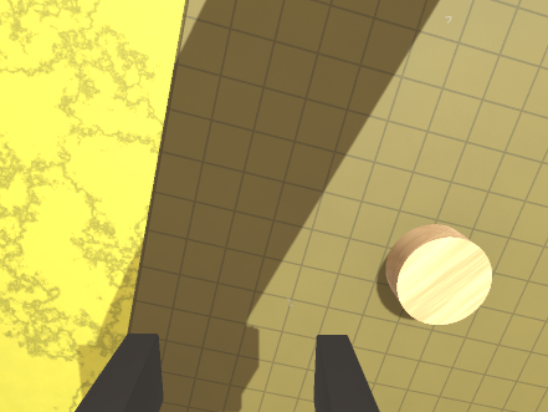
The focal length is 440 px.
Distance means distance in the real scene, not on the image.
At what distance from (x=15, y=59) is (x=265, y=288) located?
1.121 meters

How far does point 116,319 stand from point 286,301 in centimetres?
116.4

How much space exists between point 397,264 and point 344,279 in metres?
0.029

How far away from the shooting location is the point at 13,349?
127.6cm

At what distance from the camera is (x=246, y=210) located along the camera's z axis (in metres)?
0.215

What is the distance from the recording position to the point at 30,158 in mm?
1142

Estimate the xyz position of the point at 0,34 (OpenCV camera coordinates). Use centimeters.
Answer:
(-63.8, -39.7, 106.9)

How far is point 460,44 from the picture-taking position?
0.198 meters

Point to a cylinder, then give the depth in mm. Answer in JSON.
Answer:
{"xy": [438, 274], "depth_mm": 203}

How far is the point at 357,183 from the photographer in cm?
21.3

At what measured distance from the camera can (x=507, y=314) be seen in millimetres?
232

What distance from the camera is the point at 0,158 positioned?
114.0 cm

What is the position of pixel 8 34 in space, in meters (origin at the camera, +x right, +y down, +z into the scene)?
(-0.621, -0.397, 1.070)

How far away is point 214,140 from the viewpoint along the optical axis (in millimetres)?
206
